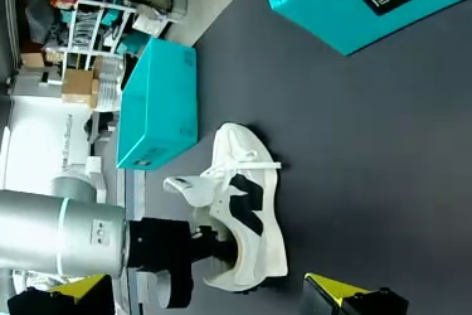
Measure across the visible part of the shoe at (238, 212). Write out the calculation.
Physical size ≈ 22.3 cm
Edge pixels: (212, 154), (266, 276)
Apparent size = √((266 − 212)² + (276 − 154)²) = 133 px
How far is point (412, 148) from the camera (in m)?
0.226
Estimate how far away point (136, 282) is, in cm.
137.6
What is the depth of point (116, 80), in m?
2.786
